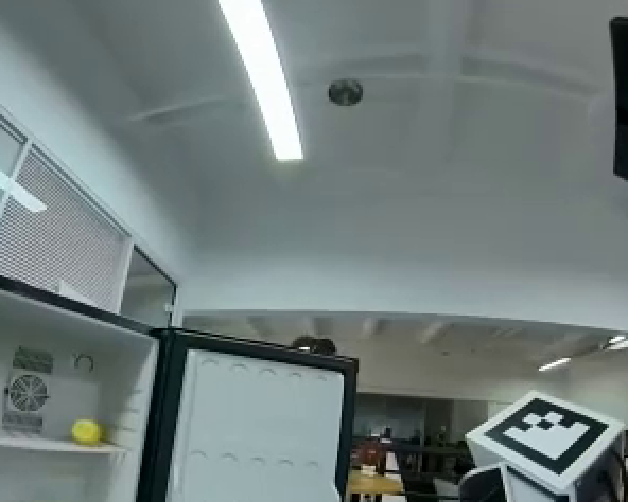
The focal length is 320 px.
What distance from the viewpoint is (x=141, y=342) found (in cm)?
54.9

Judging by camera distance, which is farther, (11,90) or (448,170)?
(448,170)

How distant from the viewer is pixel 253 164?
3.372 metres

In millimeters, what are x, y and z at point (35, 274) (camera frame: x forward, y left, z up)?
(1364, 1525, -33)

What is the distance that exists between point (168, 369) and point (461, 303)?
3.001 meters

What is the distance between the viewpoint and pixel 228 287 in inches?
125.92

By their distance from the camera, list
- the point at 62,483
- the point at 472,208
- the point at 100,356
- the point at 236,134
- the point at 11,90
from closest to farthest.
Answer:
the point at 62,483 < the point at 100,356 < the point at 11,90 < the point at 236,134 < the point at 472,208

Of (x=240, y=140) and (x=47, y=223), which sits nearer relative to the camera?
(x=47, y=223)

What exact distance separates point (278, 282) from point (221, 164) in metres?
1.357

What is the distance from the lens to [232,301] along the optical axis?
3122 mm

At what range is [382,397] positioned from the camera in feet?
12.817

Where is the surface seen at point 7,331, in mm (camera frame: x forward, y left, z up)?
(436, 605, -127)

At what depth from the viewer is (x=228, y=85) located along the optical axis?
2574 millimetres

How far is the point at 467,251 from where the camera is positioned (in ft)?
10.649

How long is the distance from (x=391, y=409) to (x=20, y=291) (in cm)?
421.1

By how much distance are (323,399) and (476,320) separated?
280.3 centimetres

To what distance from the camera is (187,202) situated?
11.158ft

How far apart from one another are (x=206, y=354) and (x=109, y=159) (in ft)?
7.552

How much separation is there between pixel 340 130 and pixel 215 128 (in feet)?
3.659

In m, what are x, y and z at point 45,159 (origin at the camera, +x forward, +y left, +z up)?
(1.555, 1.535, 0.686)

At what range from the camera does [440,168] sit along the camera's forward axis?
3610 mm

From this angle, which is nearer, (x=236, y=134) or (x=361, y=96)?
(x=361, y=96)

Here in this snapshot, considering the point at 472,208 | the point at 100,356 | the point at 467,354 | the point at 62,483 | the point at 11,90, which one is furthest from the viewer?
the point at 467,354
